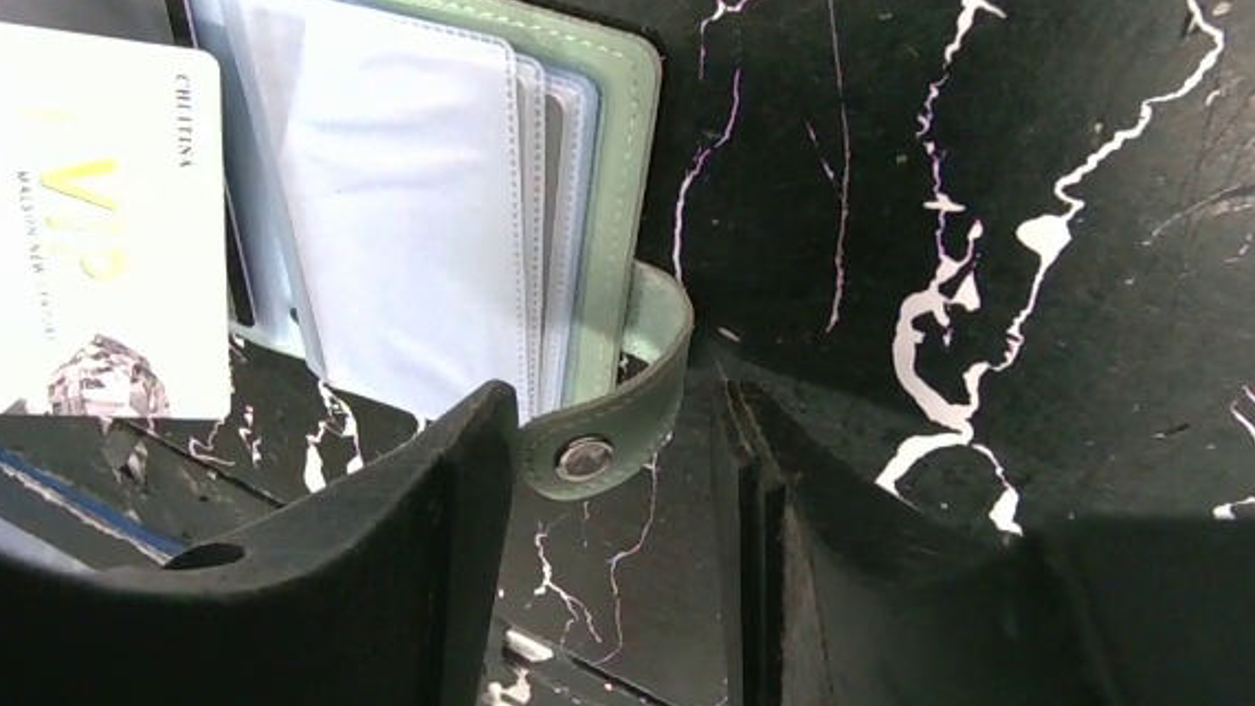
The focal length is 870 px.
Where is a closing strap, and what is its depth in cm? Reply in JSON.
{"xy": [581, 449], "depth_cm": 13.9}
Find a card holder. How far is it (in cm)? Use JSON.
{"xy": [440, 141], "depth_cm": 14.8}
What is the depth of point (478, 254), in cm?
16.0
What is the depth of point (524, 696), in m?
0.278
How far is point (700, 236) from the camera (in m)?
0.151
